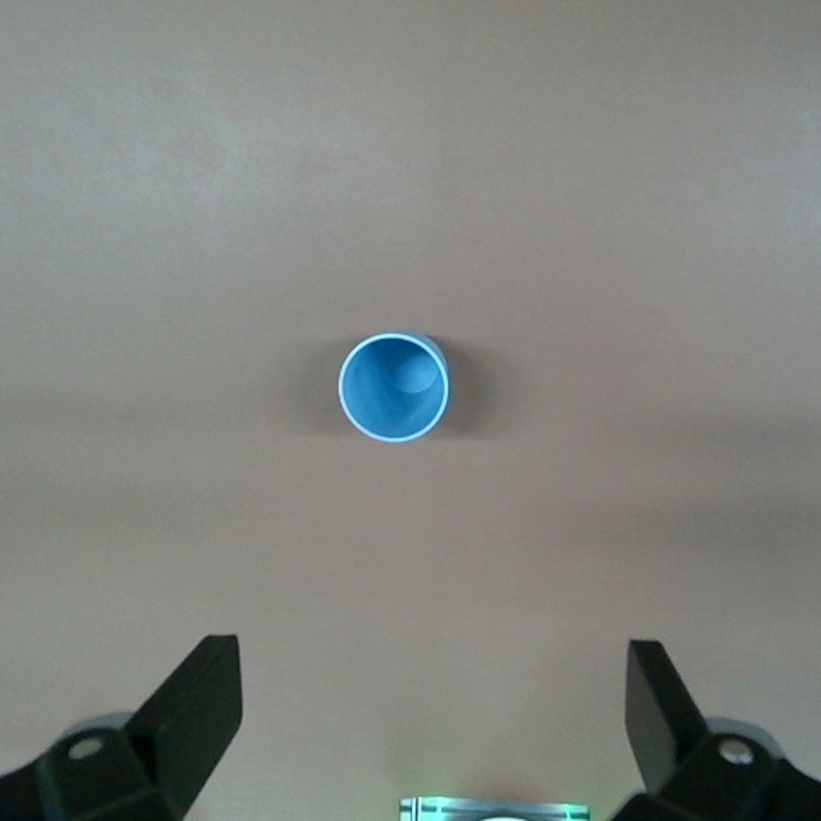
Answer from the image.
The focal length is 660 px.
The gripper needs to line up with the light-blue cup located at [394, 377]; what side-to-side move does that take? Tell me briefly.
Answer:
Just about 61 millimeters left.
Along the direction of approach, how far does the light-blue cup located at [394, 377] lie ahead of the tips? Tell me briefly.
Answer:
Approx. 412 millimeters.
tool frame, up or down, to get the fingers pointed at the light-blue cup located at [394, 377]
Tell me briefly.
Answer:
The gripper should go up.
